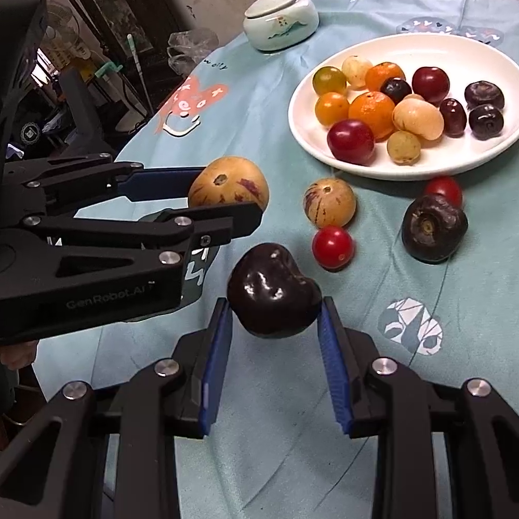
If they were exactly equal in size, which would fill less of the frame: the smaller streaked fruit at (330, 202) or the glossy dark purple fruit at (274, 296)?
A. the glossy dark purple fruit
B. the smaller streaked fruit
B
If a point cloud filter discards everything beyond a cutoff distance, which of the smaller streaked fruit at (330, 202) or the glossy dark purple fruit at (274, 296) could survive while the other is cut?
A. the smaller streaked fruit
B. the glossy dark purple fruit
B
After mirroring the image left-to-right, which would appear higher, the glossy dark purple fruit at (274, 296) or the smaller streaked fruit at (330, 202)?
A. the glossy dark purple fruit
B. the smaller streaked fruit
B
